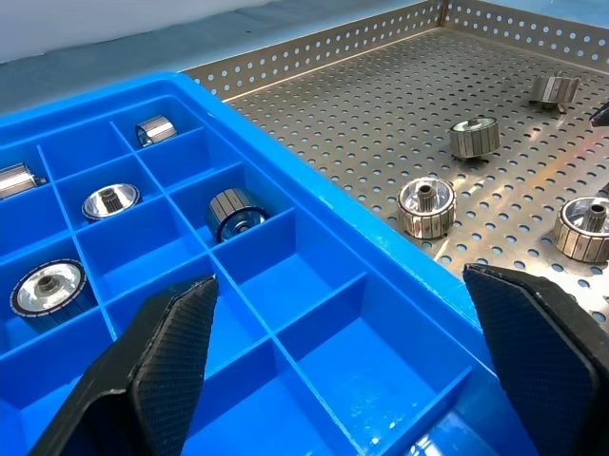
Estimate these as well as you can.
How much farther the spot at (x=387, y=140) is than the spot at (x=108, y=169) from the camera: 9cm.
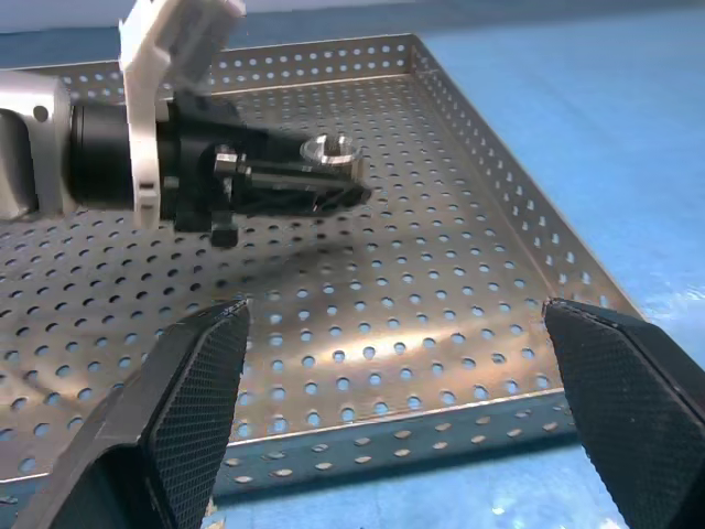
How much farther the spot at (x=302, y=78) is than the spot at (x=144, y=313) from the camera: 19cm.
